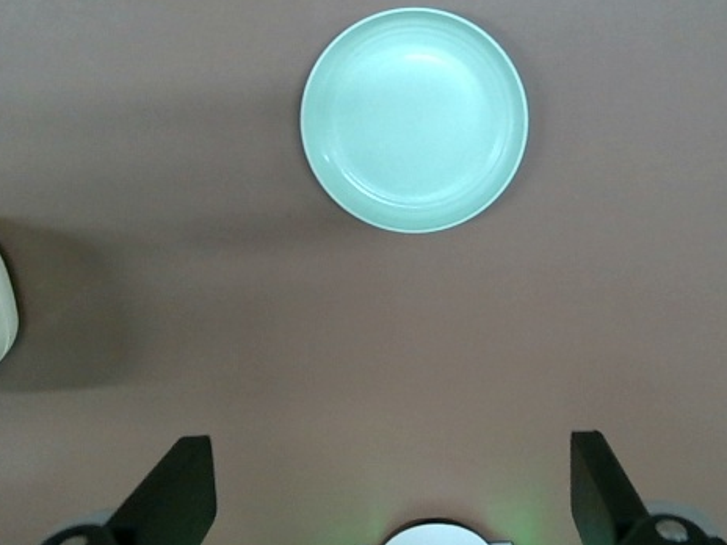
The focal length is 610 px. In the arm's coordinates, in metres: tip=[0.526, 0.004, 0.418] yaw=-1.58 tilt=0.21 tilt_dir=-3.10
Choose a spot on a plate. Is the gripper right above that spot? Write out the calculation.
Plate: at (414, 107)
Going straight down, the gripper lands at: (421, 127)
Gap right in the image ≈ -0.005 m
Gap up in the image ≈ 0.018 m
Image right, in the arm's axes = (cos(yaw), sin(yaw)) = (cos(-1.58), sin(-1.58)) = (-0.009, -1.000)
Image up, in the arm's axes = (-sin(yaw), cos(yaw)) = (1.000, -0.009)
Move = gap right · image right + gap up · image up = -0.005 · (-0.009, -1.000) + 0.018 · (1.000, -0.009) = (0.018, 0.005) m
New position = tip + move = (0.526, 0.004) + (0.018, 0.005) = (0.544, 0.009) m
Distance to move = √(0.018² + 0.005²) = 0.019 m
Lined up (within 0.02 m)? 0.019 < 0.02, so yes
